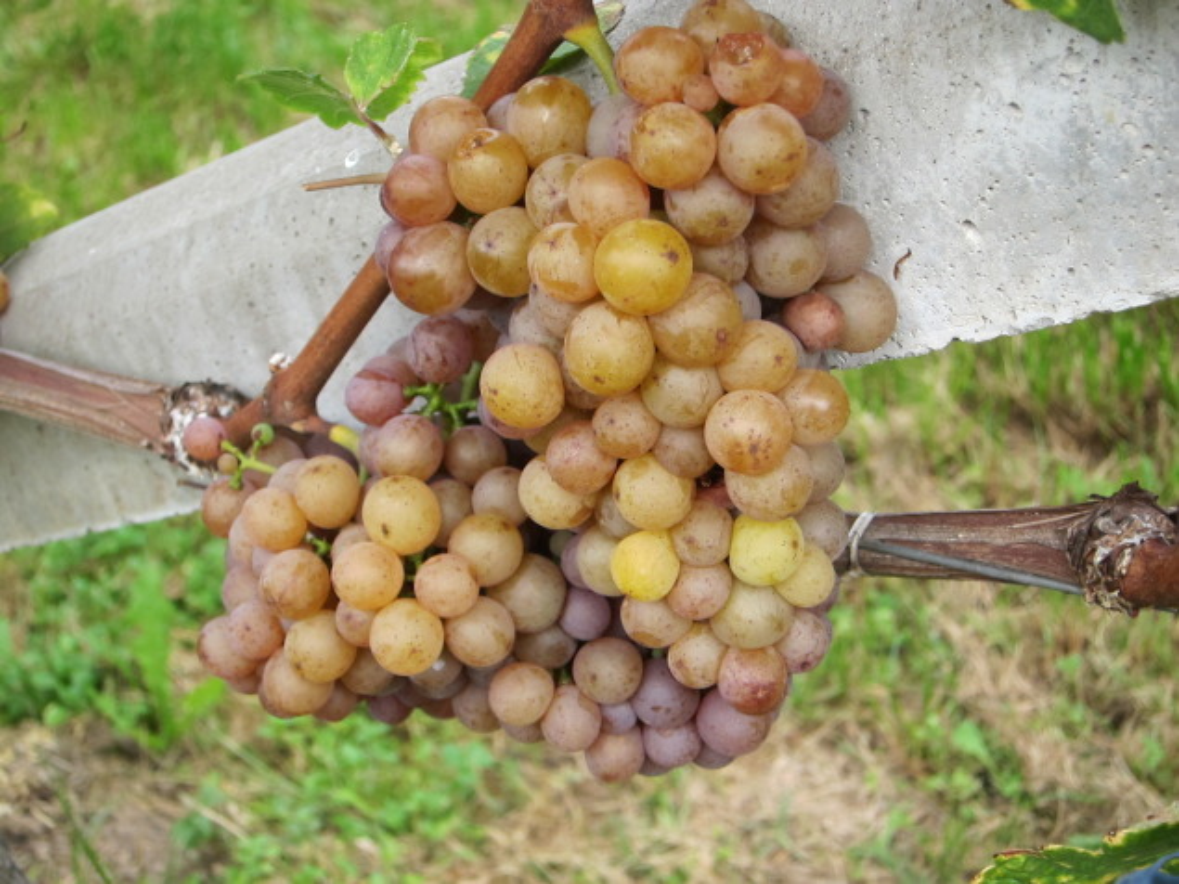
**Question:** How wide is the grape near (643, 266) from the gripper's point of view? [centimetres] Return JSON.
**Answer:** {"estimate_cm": 1.4}

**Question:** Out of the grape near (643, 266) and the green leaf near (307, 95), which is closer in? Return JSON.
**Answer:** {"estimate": "grape"}

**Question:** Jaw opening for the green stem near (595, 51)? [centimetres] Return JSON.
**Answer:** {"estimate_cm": 0.4}

